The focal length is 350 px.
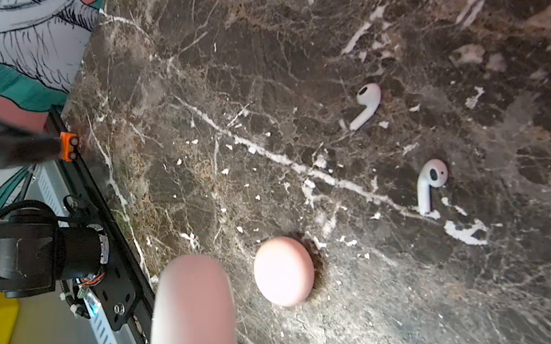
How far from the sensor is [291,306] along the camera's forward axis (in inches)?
11.64

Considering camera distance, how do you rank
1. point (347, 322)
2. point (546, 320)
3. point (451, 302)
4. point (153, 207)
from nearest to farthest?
point (546, 320), point (451, 302), point (347, 322), point (153, 207)

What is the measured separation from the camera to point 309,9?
0.312 metres

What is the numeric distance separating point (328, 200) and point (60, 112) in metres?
0.540

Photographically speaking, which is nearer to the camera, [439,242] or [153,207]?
[439,242]

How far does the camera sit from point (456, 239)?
0.244 m

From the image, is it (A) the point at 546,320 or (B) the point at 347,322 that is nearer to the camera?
(A) the point at 546,320

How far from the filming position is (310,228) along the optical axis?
29.3 centimetres

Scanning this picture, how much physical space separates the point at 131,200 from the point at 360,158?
11.31 inches

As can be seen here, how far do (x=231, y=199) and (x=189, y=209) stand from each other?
5.9 cm

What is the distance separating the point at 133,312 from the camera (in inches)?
15.66

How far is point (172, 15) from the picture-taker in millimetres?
413

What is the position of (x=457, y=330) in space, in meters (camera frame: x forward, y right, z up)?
(0.240, 0.101, -0.087)

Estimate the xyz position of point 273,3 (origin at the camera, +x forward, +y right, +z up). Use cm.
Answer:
(33.2, -0.5, 14.7)

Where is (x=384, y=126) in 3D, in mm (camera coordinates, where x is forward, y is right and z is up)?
(271, 72, 30)

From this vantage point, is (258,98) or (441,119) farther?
(258,98)

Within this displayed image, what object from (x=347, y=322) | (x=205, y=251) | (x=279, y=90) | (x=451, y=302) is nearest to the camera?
(x=451, y=302)

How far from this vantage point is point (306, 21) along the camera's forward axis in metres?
0.312

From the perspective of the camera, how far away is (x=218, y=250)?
0.341 meters

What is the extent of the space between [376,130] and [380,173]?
0.095 ft

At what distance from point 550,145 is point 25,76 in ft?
2.178

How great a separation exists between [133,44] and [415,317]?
0.426 m

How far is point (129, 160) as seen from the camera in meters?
0.434
